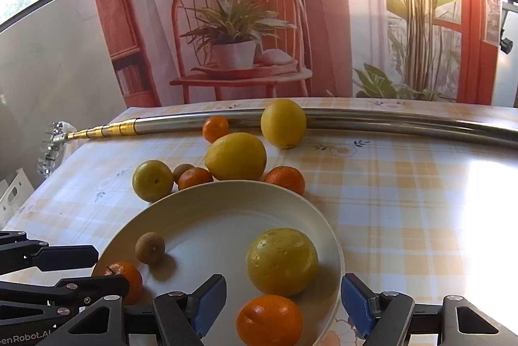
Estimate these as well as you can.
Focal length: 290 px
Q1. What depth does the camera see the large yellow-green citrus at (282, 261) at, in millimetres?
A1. Depth: 176 mm.

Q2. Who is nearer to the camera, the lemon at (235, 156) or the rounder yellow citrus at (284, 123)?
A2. Looks like the lemon.

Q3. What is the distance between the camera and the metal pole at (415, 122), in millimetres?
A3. 332 mm or so.

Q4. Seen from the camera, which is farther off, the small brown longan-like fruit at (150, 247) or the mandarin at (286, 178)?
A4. It would be the mandarin.

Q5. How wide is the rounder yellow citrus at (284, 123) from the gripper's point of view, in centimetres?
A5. I'd put it at 5.7 cm.

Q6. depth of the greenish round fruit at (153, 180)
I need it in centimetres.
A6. Around 28.1 cm.

